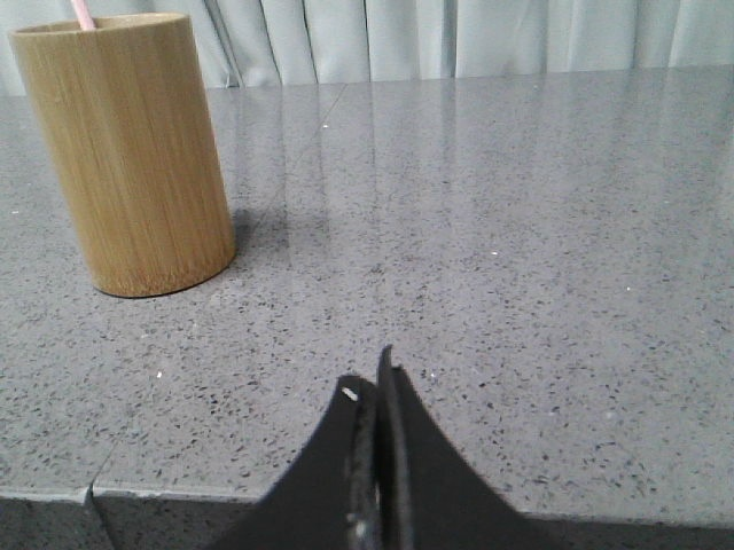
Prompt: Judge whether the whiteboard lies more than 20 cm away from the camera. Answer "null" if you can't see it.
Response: null

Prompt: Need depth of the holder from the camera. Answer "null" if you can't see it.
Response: Approximately 26.2 cm.

